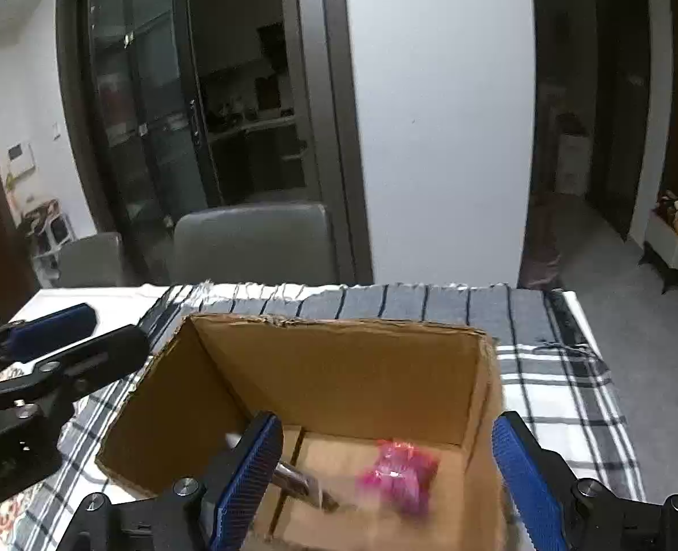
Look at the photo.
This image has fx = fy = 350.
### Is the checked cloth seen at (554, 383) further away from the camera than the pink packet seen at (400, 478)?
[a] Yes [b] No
a

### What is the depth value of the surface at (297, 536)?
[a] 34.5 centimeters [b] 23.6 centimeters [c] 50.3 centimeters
b

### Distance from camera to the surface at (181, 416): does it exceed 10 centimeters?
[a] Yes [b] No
a

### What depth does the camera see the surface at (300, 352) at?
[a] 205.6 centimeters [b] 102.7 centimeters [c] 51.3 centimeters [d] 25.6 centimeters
d

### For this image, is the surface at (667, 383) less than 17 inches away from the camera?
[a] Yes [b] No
b

